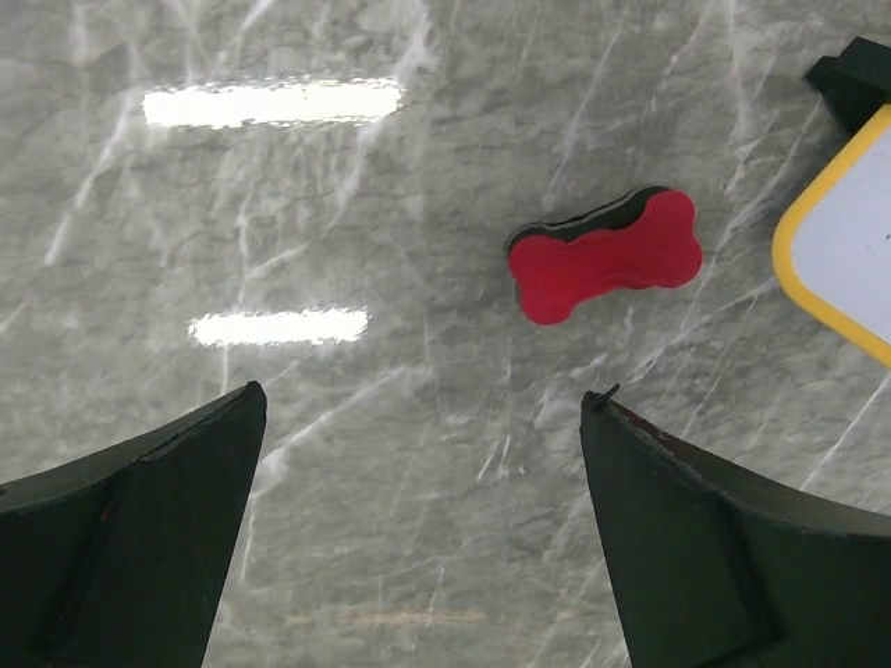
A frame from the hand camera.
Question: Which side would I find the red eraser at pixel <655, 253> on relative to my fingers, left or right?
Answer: I'd say right.

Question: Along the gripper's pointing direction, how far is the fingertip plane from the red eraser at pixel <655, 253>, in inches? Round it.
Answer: Estimated 3 inches.

